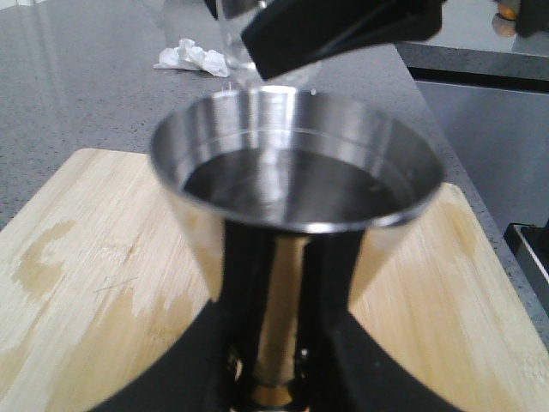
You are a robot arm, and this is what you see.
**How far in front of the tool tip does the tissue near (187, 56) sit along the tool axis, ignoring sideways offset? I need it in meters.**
Roughly 0.415 meters.

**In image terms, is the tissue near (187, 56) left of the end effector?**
Yes.

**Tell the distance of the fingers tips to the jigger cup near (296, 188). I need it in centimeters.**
Roughly 4.1 centimeters.

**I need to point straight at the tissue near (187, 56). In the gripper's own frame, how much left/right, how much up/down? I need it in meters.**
0.095 meters left; 0.043 meters up.

